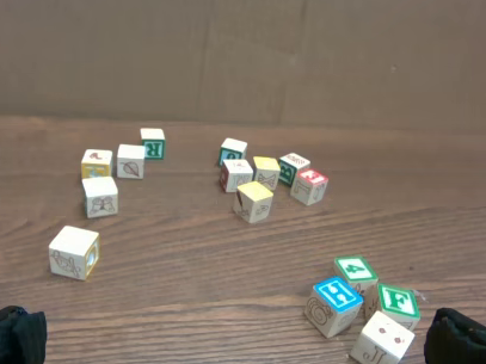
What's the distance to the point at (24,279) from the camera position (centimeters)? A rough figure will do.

30 cm.

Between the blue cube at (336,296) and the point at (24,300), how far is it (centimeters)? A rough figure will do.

24 cm.

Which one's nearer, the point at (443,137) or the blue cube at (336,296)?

The blue cube at (336,296).

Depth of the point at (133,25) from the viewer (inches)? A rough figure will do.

21 in.

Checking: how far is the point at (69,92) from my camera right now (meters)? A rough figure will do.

0.56 m.

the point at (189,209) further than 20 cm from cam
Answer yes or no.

Yes.

